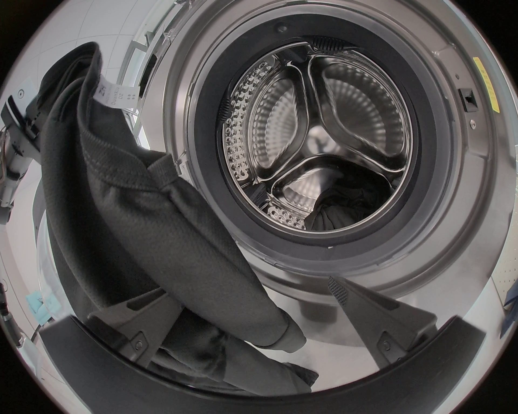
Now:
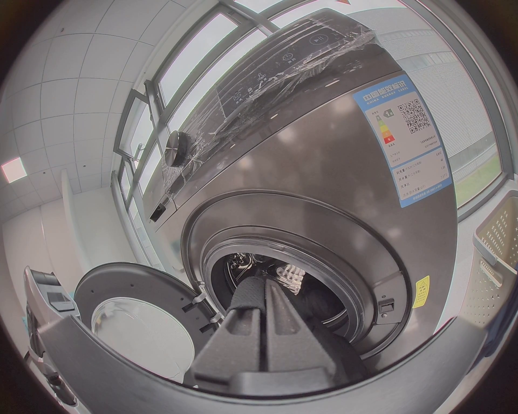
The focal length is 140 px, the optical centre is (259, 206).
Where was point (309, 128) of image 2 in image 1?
out of view
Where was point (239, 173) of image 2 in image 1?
out of view
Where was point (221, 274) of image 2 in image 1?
[211, 139]
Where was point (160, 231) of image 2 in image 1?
[145, 108]
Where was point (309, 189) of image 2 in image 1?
out of view
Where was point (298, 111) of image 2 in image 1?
out of view
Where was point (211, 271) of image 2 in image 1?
[197, 110]
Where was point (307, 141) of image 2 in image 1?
out of view
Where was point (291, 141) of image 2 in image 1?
out of view
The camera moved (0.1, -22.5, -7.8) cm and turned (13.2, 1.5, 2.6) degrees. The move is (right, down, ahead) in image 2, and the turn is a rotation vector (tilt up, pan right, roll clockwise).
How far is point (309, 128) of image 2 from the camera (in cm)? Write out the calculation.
Same point in image 1: out of view, so can't triangulate
Depth by eye ≈ 11.6 cm
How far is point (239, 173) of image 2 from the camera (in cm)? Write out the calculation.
Same point in image 1: out of view, so can't triangulate
Depth by eye ≈ 16.5 cm
